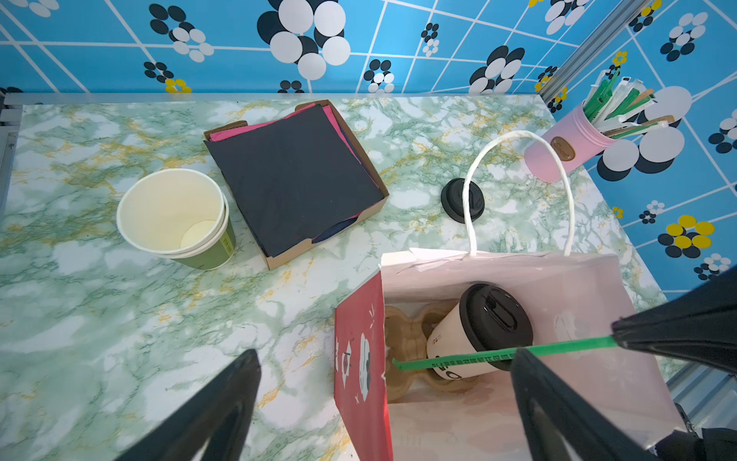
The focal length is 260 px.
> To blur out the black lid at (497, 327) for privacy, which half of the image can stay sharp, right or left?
Left.
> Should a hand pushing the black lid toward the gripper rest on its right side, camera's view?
Yes.
